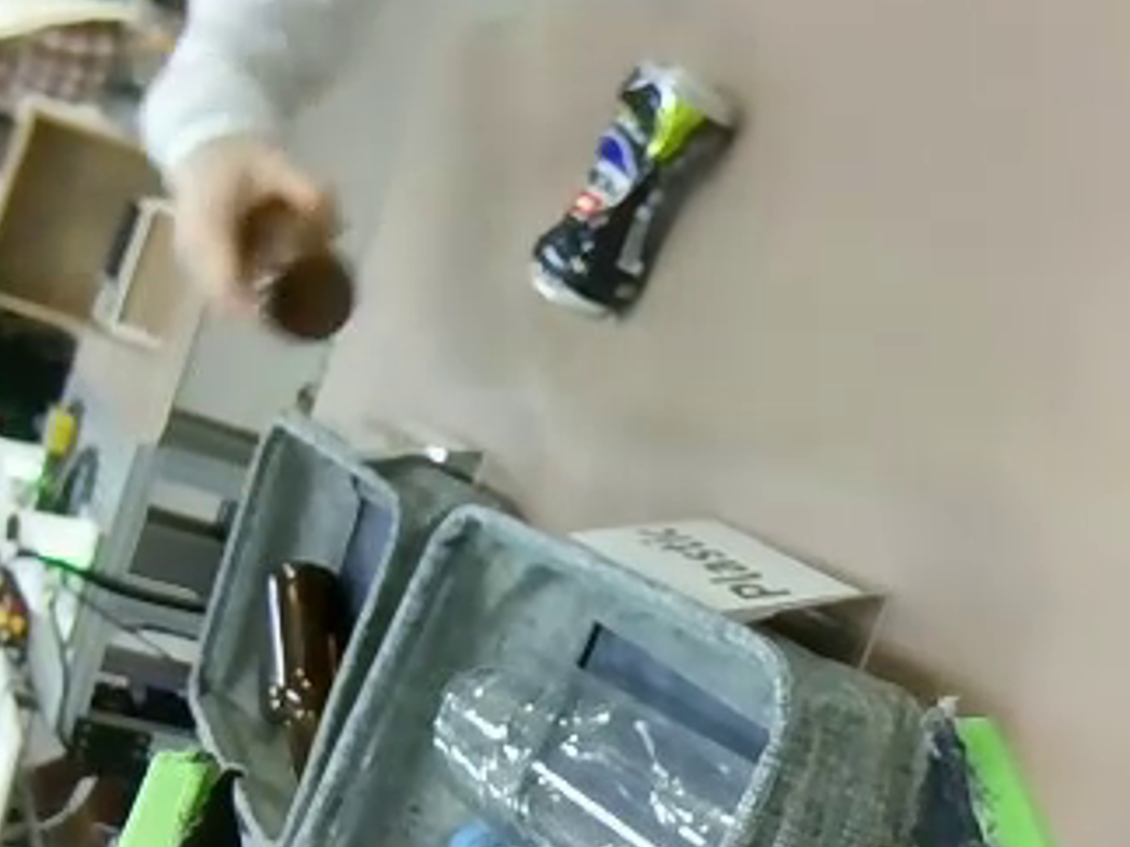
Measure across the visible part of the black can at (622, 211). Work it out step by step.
Physical size ≈ 13.9 cm
Edge pixels: (570, 307), (697, 78)
Size in the image = √((697 - 570)² + (307 - 78)²) = 262 px
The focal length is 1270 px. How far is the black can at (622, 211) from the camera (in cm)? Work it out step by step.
Distance = focal length × physical size / size in the image = 1270 × 13.9 / 262 = 67.4 cm
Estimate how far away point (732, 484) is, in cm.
56.4
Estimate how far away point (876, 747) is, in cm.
38.4
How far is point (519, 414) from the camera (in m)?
0.754
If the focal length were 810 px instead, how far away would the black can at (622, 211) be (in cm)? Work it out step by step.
Distance = focal length × physical size / size in the image = 810 × 13.9 / 262 = 43.0 cm
